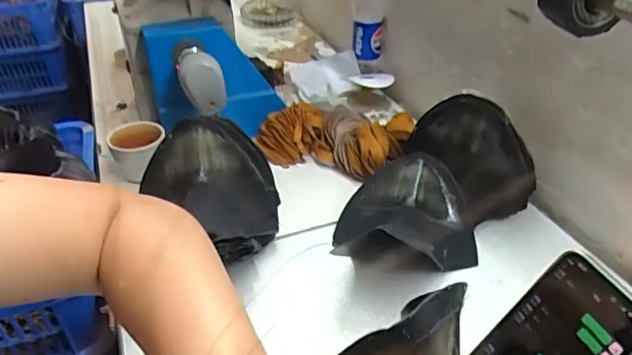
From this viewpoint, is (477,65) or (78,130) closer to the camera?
(477,65)

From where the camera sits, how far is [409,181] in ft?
2.061

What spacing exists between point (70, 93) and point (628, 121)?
1536 mm

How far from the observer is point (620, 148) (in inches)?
21.60

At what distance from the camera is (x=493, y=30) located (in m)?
0.706

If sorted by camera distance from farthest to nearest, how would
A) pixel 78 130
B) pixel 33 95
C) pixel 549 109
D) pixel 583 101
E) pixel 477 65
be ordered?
1. pixel 33 95
2. pixel 78 130
3. pixel 477 65
4. pixel 549 109
5. pixel 583 101

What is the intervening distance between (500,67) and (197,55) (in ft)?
1.380

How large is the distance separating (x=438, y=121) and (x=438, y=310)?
494 mm

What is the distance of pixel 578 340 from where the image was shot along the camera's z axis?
14.31 inches

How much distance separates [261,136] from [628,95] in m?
0.504

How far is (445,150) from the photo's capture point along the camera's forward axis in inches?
25.88

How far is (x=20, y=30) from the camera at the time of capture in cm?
140.0

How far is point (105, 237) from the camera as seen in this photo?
299 millimetres

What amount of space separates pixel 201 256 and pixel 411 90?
0.706 metres

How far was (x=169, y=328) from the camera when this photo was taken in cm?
25.6

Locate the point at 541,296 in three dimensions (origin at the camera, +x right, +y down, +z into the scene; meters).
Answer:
(0.174, 0.092, 0.391)

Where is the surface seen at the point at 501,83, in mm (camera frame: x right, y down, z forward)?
(261, -132, 710)

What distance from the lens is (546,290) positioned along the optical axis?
15.31 inches

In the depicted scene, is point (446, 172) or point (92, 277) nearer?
point (92, 277)

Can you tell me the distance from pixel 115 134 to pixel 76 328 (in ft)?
0.924

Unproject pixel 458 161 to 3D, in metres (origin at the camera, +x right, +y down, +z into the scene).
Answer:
(0.179, -0.021, 0.634)

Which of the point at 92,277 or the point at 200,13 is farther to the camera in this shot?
the point at 200,13

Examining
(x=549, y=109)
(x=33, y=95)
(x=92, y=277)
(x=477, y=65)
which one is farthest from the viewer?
(x=33, y=95)
